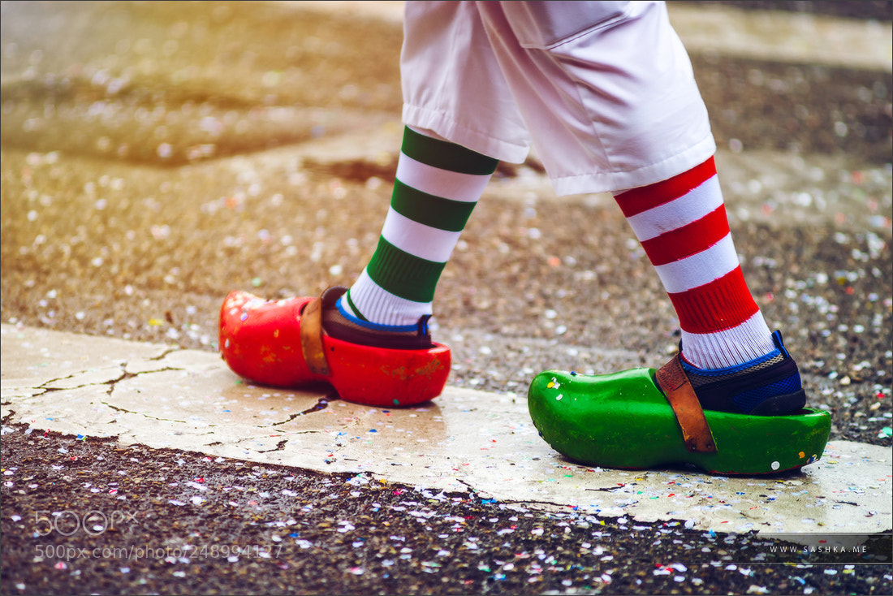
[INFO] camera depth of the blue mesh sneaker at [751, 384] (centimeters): 129
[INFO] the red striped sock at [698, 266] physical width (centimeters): 8
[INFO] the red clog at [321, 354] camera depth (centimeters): 148
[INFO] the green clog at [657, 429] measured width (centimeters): 9
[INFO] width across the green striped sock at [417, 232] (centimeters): 8
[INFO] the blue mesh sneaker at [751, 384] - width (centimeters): 11
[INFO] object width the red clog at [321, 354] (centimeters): 9
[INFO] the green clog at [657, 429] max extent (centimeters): 30
